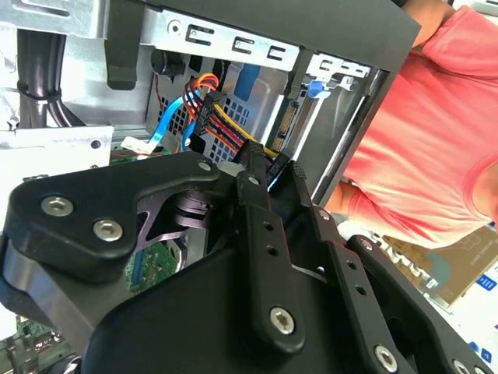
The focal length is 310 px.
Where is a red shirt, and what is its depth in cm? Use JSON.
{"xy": [429, 142], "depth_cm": 64.9}
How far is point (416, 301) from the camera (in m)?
0.093
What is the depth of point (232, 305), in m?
0.070
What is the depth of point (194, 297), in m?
0.067
